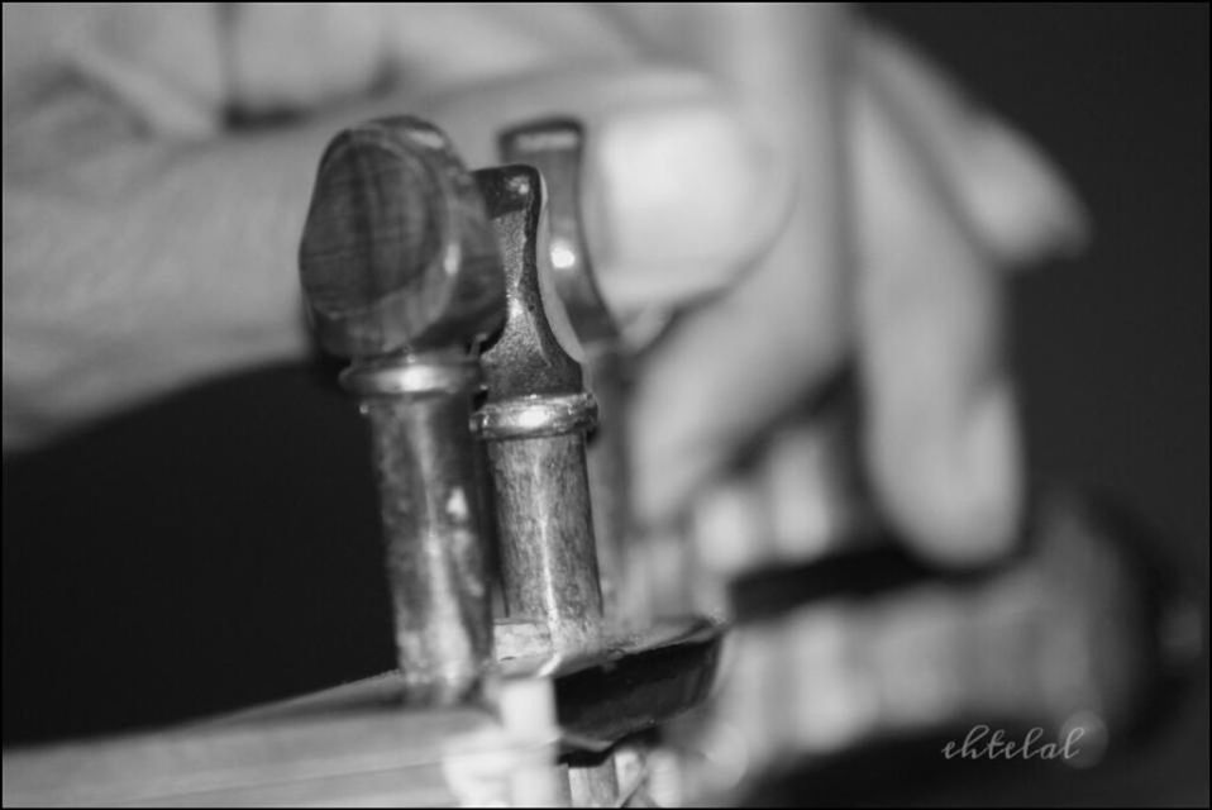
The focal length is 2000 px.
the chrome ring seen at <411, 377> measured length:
0.5in.
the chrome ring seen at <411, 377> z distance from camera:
7.0in.
